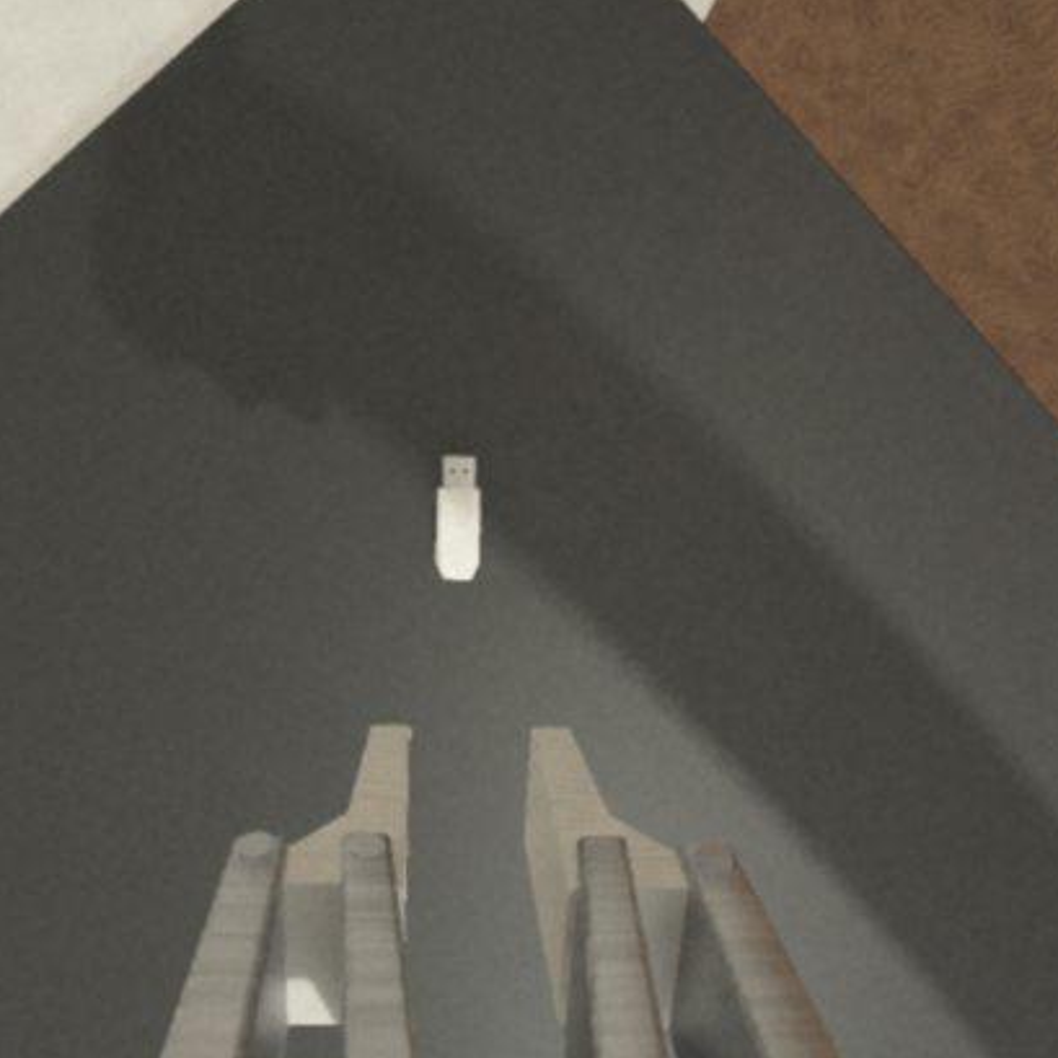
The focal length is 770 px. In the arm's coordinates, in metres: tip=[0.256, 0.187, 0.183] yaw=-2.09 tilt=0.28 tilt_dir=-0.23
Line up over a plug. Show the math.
Plug: at (459, 518)
Where the gripper would land: (476, 621)
Offset right in the image: about -0.007 m
Offset up in the image: about 0.040 m
Image right, in the arm's axes = (cos(yaw), sin(yaw)) = (cos(-2.09), sin(-2.09)) = (-0.496, -0.868)
Image up, in the arm's axes = (-sin(yaw), cos(yaw)) = (0.868, -0.496)
Move = offset right * image right + offset up * image up = -0.007 * (-0.496, -0.868) + 0.040 * (0.868, -0.496) = (0.038, -0.014) m
New position = tip + move = (0.256, 0.187) + (0.038, -0.014) = (0.294, 0.173) m
Distance to move = sqrt(0.038^2 + (-0.014)^2) = 0.040 m
Already lined up (within 0.02 m)? 0.040 >= 0.02, so no
